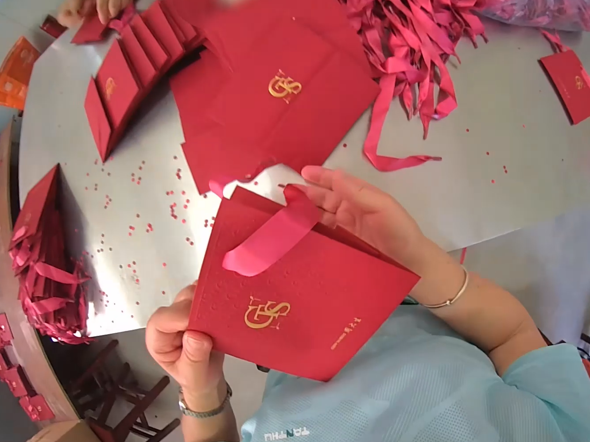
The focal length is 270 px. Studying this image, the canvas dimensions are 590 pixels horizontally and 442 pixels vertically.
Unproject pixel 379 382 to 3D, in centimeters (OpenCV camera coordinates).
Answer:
(6.9, 13.7, 19.2)

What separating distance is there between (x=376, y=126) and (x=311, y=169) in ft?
0.316

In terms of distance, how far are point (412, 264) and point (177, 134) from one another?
1.057 ft

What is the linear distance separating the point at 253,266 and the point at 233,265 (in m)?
0.012

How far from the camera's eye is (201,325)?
17.0cm

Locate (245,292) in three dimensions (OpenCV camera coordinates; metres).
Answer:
(-0.033, 0.045, 0.169)

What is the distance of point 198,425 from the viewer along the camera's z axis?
0.804ft

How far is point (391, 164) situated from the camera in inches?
11.83

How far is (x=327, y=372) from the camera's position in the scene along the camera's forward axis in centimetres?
21.7

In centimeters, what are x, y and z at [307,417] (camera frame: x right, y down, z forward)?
(0.6, 16.7, 18.8)

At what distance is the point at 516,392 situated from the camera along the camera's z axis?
127mm

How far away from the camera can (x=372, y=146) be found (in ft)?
0.986

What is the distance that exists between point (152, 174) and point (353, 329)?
315 mm

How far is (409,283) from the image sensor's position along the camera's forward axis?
174 millimetres

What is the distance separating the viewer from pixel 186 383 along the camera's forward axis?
0.179 metres

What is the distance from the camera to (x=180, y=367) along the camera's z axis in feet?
0.598
